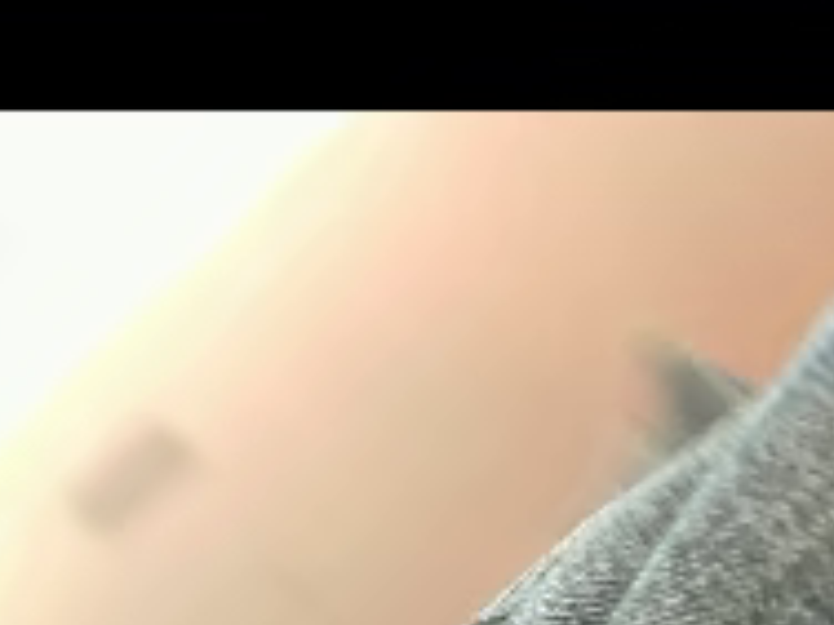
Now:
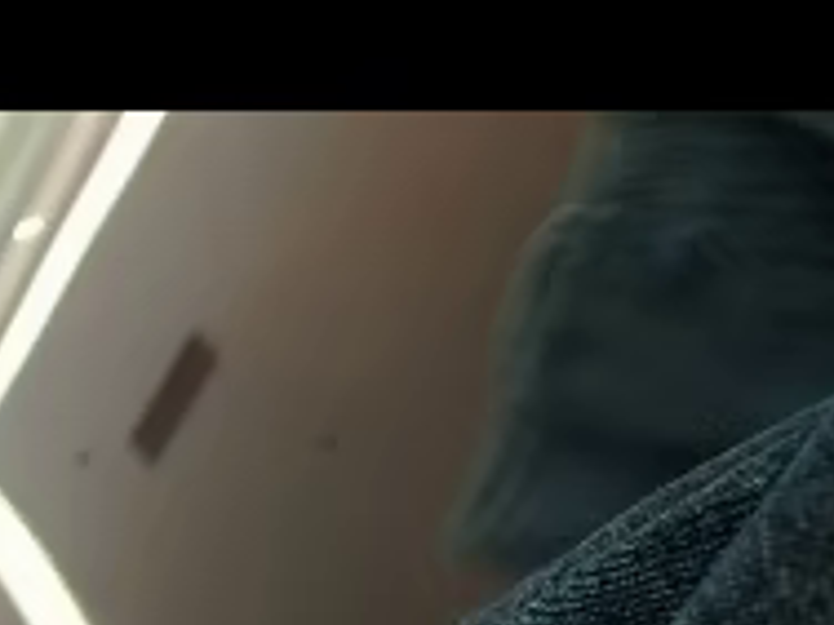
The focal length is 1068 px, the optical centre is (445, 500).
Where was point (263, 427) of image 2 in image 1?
[324, 538]
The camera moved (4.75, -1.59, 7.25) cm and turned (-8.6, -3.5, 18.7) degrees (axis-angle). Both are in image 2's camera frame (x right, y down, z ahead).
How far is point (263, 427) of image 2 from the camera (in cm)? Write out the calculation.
Same point in image 1: (324, 538)
Lens distortion: small
Without the rotation = (324, 538) rotated by (8.6, 3.5, -18.7) degrees = (381, 406)
Disparity in x = 381 - 263 = 118 px
Pixels from centre = 381 - 445 = -64 px
Depth = (focal length * move right - pixels from centre * move ahead) / disparity = (1068 * 4.75 - (-64) * 7.25) / 118 = (5073 - (-464)) / 118 = 5537 / 118 = 46.9 cm
